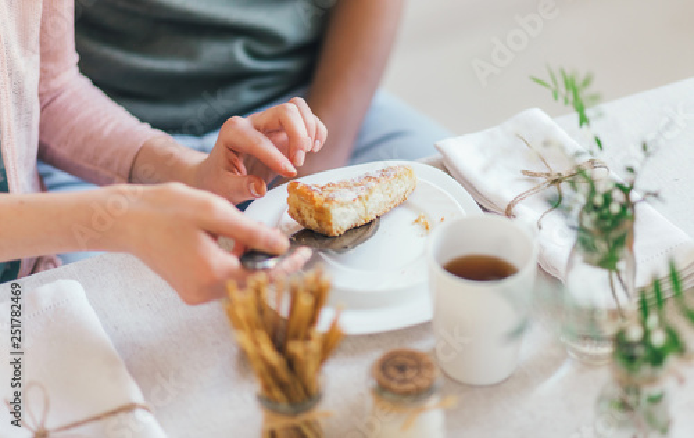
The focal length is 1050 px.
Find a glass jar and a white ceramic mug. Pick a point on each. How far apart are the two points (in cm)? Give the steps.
Glass jar: at (597, 293), depth ≈ 71.9 cm
White ceramic mug: at (480, 302), depth ≈ 66.0 cm
Gap across the image ≈ 8.7 cm
Depth gap = 71.9 − 66.0 = 5.9 cm
Distance = √(gap across the image² + depth gap²) = √(8.7² + 5.9²) = 10.5 cm
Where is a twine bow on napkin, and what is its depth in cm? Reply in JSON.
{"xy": [551, 182], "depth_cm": 81.6}
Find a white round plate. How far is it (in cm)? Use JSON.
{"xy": [385, 255], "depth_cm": 79.0}
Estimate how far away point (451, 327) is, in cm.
68.8
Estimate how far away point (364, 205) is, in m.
0.806
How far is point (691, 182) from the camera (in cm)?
83.5
